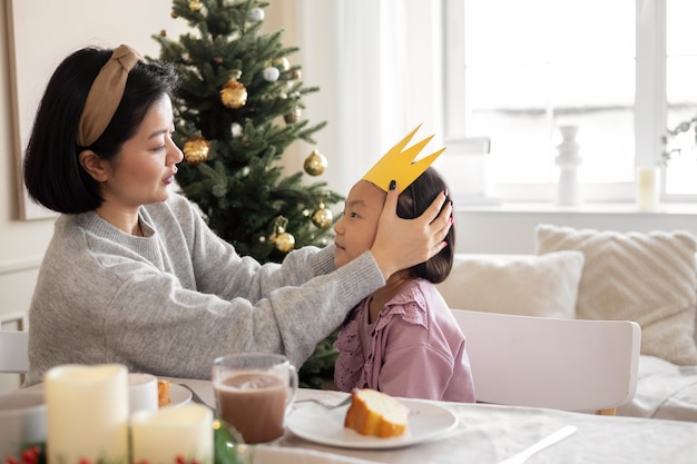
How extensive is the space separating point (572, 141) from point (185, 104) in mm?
1653

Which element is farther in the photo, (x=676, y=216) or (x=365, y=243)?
(x=676, y=216)

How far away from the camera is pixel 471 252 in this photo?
3602 millimetres

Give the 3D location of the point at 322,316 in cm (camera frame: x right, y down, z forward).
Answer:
(-4, 13, 128)

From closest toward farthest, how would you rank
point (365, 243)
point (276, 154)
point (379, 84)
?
point (365, 243), point (276, 154), point (379, 84)

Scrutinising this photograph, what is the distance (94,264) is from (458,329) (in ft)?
2.06

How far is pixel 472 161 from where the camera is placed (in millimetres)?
3625

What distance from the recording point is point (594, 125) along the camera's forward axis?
3.64 meters

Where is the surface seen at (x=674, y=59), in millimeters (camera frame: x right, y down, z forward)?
(1354, -718, 3455)

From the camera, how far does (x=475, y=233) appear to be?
3566mm

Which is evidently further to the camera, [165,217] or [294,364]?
[165,217]

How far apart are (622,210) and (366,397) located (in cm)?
256

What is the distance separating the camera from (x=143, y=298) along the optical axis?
1265 millimetres

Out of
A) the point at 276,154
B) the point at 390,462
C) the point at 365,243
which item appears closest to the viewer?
the point at 390,462

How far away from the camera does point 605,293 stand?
2932 millimetres

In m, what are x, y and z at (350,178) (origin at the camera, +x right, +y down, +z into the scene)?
(0.01, -0.24, 3.68)

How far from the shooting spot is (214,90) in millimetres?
2574

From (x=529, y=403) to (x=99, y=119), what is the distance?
94cm

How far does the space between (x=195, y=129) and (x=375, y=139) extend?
113cm

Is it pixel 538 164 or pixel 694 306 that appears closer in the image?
pixel 694 306

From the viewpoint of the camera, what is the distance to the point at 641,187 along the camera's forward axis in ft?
10.7

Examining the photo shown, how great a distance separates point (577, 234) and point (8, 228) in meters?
1.97

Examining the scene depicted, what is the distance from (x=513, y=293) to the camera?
2863 mm
